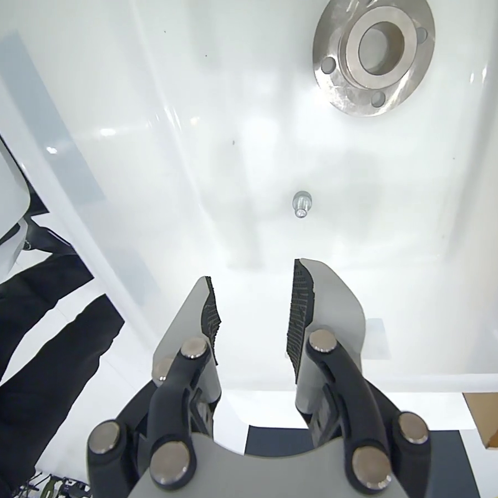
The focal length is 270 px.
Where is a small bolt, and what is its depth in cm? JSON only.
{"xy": [301, 204], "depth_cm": 17.0}
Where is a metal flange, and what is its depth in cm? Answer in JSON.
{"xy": [374, 56], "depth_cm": 11.9}
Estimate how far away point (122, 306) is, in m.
0.12
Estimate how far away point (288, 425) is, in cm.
41.4
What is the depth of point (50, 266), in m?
0.85
